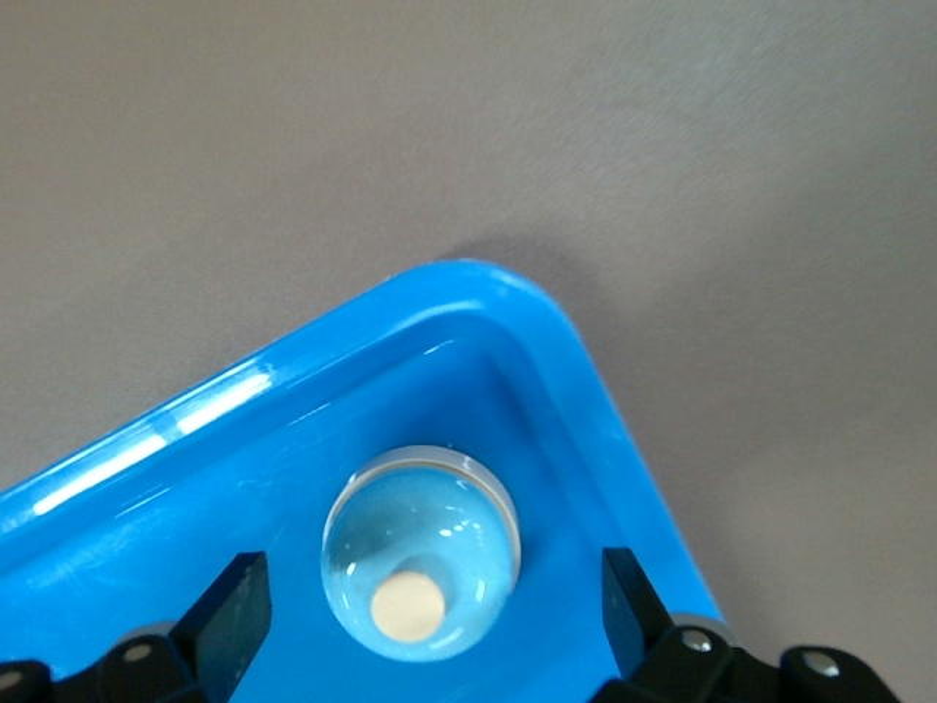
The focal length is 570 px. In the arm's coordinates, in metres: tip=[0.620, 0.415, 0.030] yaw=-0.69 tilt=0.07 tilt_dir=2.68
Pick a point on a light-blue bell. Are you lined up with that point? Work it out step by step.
Light-blue bell: at (420, 554)
Spot straight below the gripper: (434, 560)
Offset right in the picture ≈ -0.003 m
Offset up in the picture ≈ 0.004 m
Picture right, in the arm's axes = (cos(yaw), sin(yaw)) = (cos(-0.69), sin(-0.69)) = (0.771, -0.637)
Picture up, in the arm's axes = (-sin(yaw), cos(yaw)) = (0.637, 0.771)
Move = offset right * picture right + offset up * picture up = -0.003 * (0.771, -0.637) + 0.004 * (0.637, 0.771) = (0.000, 0.005) m
Target = tip + move = (0.620, 0.415) + (0.000, 0.005) = (0.620, 0.420) m
Distance to move = sqrt(0.000^2 + 0.005^2) = 0.005 m
Lined up (within 0.02 m)? 0.005 < 0.02, so yes
